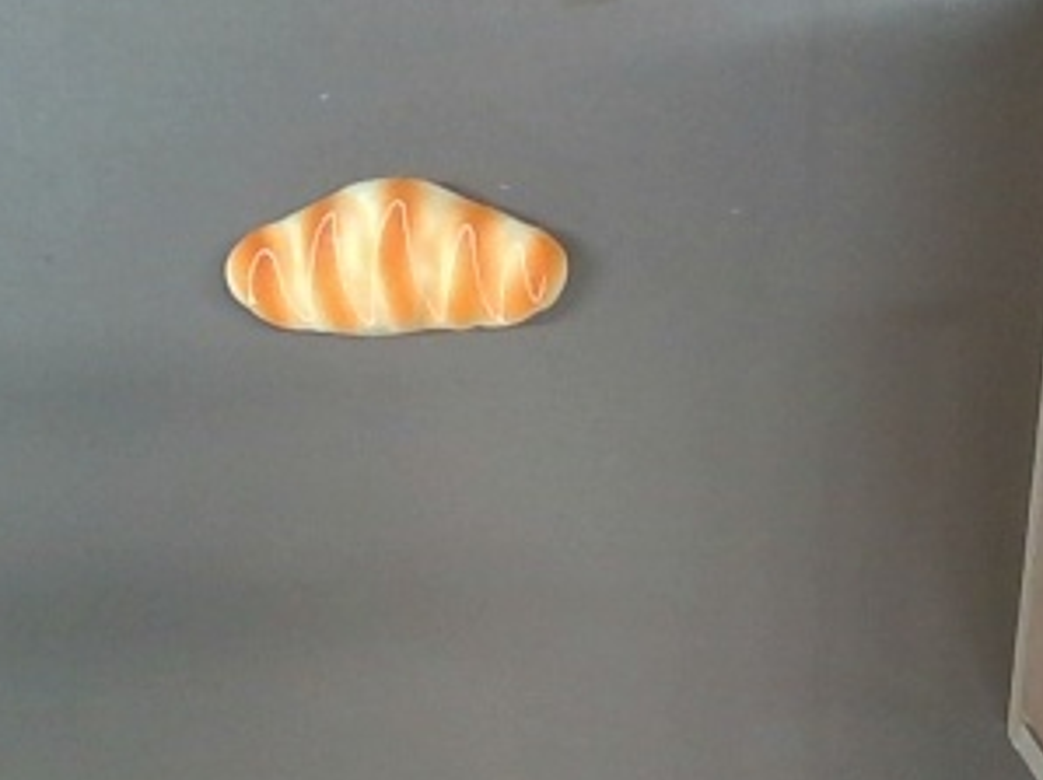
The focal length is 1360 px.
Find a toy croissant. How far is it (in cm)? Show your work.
Pixel: (393, 260)
Opposite edges: (229, 257), (565, 257)
Size in pixels = 565 - 229 = 336 px
Real size ≈ 13.5 cm
Depth = focal length · real size / size in pixels = 1360 · 13.5 / 336 = 54.6 cm
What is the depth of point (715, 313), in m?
0.579
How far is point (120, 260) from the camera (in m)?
0.571
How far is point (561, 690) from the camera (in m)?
0.610
